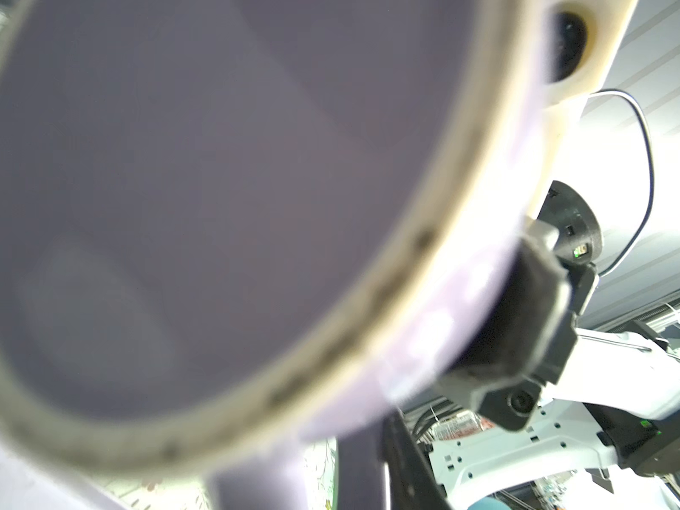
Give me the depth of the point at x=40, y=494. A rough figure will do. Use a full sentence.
The distance from the camera to the point at x=40, y=494 is 19cm.

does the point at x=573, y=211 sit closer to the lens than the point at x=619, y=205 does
yes

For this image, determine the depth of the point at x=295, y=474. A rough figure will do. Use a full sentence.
From the look of it, the point at x=295, y=474 is 8cm from the camera.

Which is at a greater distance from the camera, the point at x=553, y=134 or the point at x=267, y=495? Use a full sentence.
When the point at x=553, y=134 and the point at x=267, y=495 are compared by camera distance, the farther is the point at x=553, y=134.

